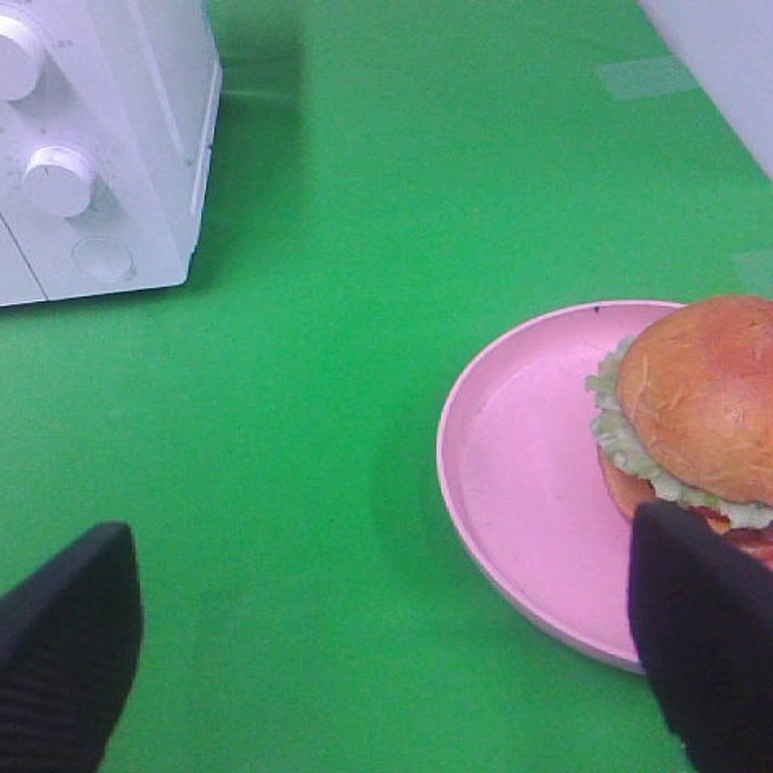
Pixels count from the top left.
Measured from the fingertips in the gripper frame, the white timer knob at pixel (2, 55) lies 16.9 cm to the left, 6.9 cm up and 31.5 cm forward.
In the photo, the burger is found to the right of the gripper.
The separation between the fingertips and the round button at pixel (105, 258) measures 42.3 cm.
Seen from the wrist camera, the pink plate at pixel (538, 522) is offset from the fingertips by 8.6 cm to the right.
